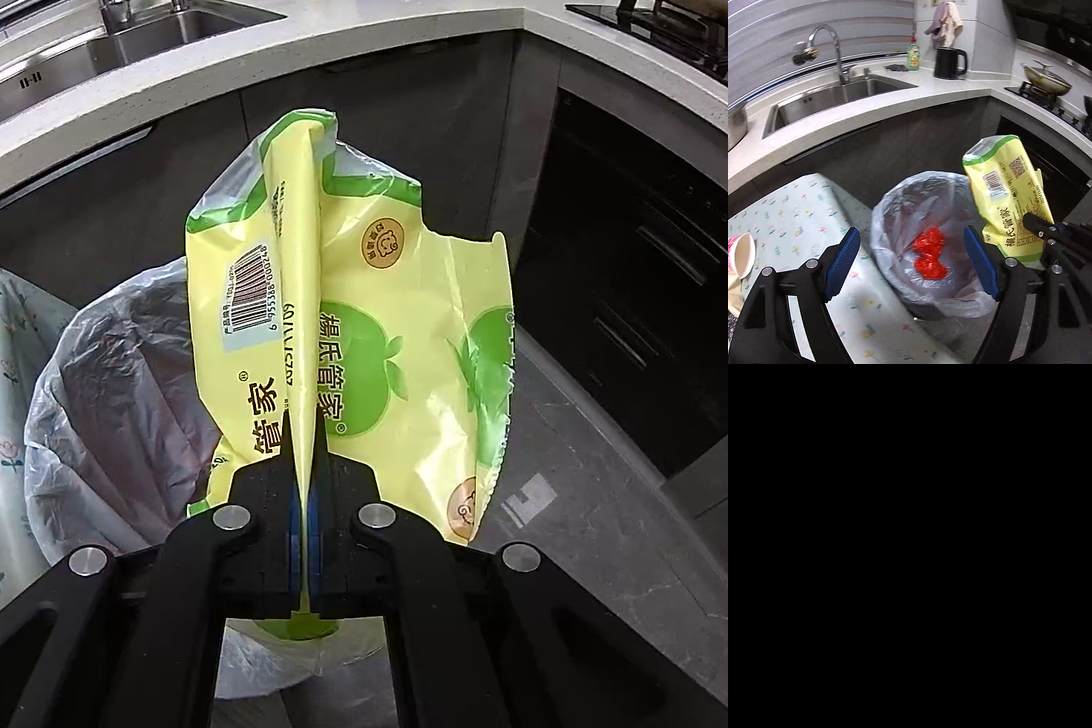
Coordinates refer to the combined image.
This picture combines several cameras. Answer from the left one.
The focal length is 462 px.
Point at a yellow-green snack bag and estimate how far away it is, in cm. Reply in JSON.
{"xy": [376, 348], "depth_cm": 14.1}
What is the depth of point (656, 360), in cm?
68.5
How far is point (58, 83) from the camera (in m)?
0.733
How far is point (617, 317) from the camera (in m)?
0.745
